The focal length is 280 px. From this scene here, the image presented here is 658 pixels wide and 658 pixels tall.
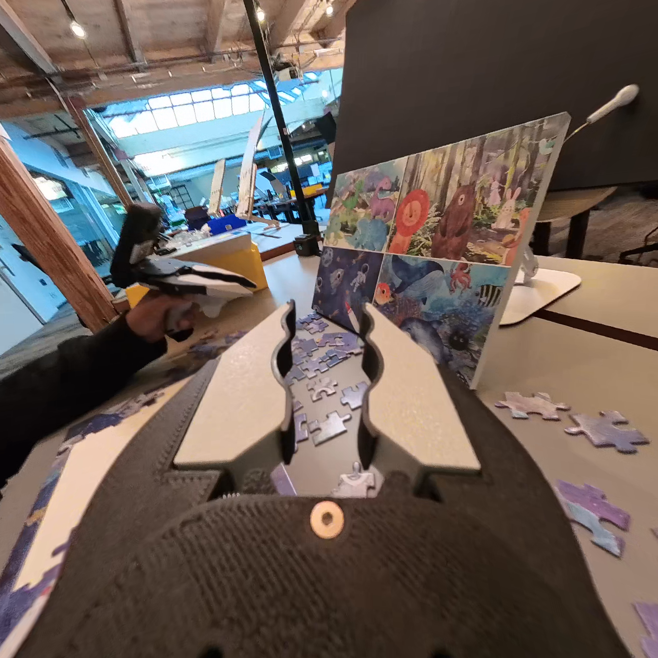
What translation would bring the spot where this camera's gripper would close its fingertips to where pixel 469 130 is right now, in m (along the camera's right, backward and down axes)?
(0.141, -0.125, -0.185)

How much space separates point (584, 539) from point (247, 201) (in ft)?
4.648

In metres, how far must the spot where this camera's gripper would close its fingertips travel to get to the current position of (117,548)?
0.122

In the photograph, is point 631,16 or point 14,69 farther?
point 14,69

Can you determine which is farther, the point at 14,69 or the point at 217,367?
the point at 14,69

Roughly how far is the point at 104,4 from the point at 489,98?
591.2 centimetres

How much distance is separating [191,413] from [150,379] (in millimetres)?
440

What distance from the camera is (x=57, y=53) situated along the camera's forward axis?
3.941 m

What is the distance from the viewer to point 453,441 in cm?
6.8

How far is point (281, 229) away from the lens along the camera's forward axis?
1372 mm

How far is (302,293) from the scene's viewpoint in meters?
0.607

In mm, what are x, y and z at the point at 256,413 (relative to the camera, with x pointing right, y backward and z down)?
(-20, -74, 23)

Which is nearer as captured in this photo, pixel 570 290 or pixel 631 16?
pixel 631 16

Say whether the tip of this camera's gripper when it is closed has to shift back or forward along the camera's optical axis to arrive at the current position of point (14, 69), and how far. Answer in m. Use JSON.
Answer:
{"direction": "forward", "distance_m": 3.604}

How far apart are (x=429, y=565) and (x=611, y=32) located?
333 millimetres

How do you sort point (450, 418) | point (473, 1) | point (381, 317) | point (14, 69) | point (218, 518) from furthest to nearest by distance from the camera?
point (14, 69) > point (473, 1) > point (381, 317) > point (450, 418) > point (218, 518)

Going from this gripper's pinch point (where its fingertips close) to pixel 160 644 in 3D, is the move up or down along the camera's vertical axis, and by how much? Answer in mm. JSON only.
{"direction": "down", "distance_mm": 57}

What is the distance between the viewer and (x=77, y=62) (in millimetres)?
4154

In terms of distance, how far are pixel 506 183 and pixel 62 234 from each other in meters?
2.208

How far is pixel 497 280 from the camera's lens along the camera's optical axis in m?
0.239

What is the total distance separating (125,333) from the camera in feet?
1.313

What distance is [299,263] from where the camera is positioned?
2.748ft

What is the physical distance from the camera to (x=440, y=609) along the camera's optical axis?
0.040 meters

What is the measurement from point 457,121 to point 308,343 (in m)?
0.316

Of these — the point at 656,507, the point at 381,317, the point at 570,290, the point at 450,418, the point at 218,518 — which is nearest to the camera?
the point at 218,518

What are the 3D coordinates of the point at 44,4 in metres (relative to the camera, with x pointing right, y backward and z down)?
(-3.321, -3.217, -3.784)

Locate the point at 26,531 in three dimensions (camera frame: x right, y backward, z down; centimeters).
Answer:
(-27.3, -24.9, 18.2)
